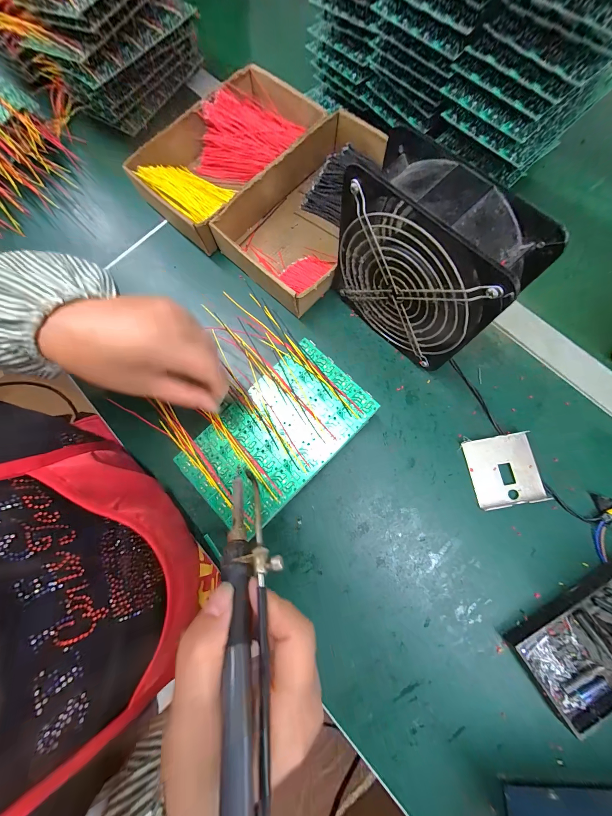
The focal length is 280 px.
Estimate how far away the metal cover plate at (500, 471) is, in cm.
28.1
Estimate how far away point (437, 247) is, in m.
0.226
